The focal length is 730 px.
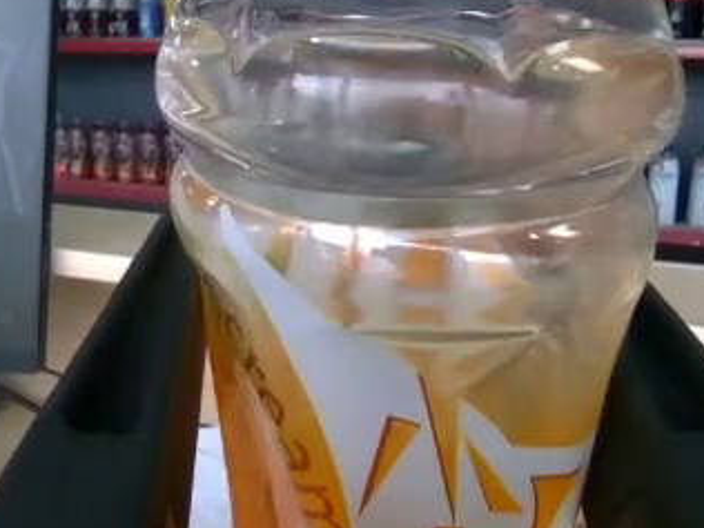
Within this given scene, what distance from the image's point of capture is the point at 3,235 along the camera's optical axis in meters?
0.45

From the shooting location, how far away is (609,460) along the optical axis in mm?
92

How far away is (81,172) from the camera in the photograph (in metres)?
1.76

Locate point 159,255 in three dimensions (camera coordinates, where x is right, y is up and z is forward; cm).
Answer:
(-2.8, 0.1, 10.4)

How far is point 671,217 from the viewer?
168.8 centimetres

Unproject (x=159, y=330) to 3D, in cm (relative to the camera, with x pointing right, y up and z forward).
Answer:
(-2.4, -0.8, 9.1)

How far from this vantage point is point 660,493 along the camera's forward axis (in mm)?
77

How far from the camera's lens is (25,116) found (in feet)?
1.49

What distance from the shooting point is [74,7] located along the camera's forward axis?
70.30 inches

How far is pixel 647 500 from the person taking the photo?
80 mm

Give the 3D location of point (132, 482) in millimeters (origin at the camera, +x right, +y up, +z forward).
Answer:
(-22, -21, 71)

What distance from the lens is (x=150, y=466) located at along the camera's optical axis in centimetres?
7.4

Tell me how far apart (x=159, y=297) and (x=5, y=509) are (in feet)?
0.11

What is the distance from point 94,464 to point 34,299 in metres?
0.42
